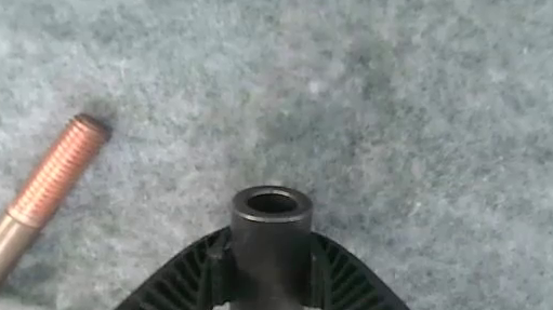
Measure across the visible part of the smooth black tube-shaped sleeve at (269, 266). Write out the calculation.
Real span ≈ 1.6 cm
Edges: (236, 265), (308, 269)
Span in pixels = √((308 − 236)² + (269 − 265)²) = 72 px
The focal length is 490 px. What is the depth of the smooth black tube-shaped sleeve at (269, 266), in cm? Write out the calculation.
Distance from the camera = focal length × real span / span in pixels = 490 × 1.6 / 72 = 10.9 cm
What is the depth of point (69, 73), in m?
0.12
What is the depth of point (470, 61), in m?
0.12
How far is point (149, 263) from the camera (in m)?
0.13
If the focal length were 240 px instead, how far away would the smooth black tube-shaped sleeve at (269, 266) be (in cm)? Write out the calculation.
Distance from the camera = focal length × real span / span in pixels = 240 × 1.6 / 72 = 5.3 cm
